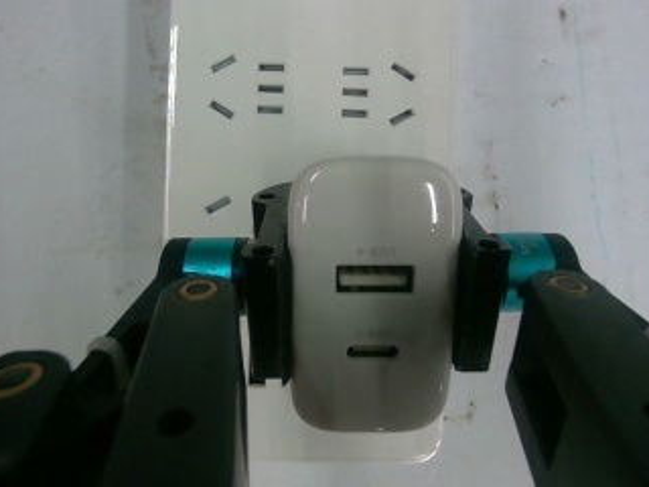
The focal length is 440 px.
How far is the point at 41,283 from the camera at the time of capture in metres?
0.158

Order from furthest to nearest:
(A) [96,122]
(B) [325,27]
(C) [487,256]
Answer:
(A) [96,122] > (B) [325,27] > (C) [487,256]

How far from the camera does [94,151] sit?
0.518ft

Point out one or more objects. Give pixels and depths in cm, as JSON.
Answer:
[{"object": "white charger", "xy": [372, 305], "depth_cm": 9.1}]

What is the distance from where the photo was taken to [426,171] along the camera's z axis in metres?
0.089

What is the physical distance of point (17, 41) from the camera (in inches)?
6.16

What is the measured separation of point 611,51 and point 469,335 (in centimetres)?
14.1

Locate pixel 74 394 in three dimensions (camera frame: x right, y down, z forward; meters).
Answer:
(-0.032, 0.019, 0.056)

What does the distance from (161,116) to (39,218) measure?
0.057m

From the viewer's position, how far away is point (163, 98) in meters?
0.159

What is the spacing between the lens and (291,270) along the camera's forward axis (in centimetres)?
9.1

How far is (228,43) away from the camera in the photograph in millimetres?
131

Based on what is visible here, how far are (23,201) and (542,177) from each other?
19.0 centimetres

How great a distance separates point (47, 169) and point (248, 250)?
0.380ft

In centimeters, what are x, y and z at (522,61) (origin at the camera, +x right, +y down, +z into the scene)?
(7.3, -6.7, 16.3)

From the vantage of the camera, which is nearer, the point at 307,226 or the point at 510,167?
the point at 307,226

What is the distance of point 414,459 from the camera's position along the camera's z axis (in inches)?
5.21

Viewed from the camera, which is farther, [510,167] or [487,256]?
[510,167]
